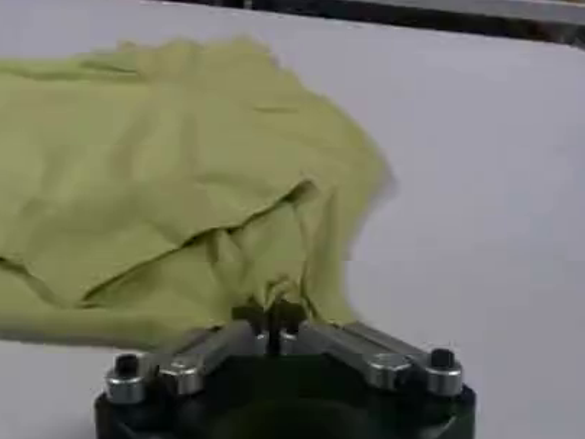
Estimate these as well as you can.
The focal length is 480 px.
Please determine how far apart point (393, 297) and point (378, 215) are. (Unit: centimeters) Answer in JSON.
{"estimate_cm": 7.1}
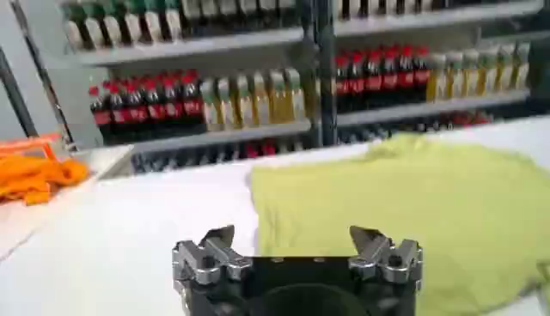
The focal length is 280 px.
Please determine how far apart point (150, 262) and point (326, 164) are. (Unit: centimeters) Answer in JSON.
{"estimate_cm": 37.2}
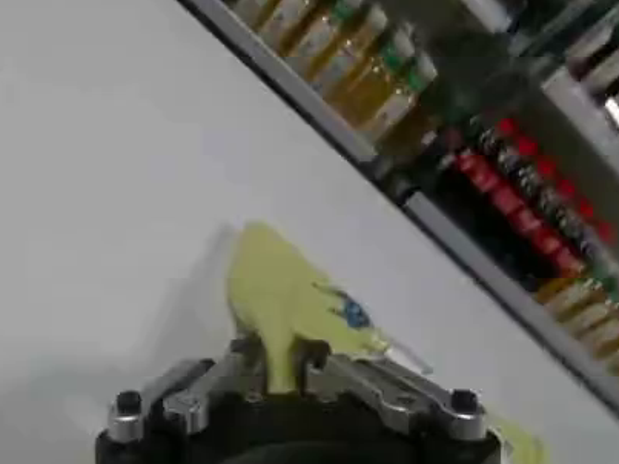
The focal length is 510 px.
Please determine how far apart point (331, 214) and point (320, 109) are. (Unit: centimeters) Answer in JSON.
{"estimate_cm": 65.6}
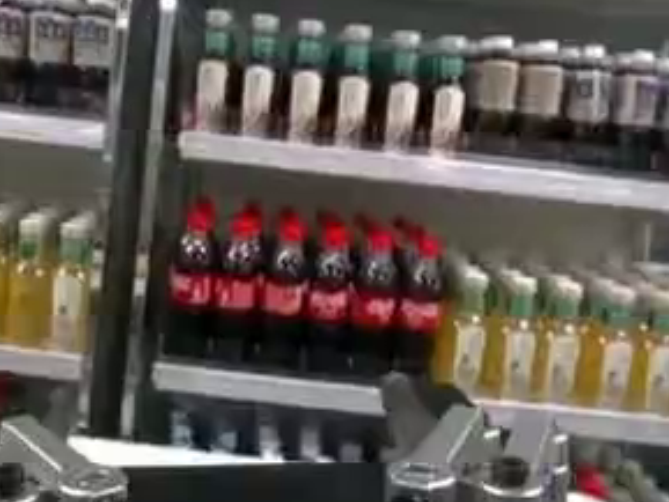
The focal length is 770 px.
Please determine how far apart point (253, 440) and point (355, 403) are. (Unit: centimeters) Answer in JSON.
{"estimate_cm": 23.4}
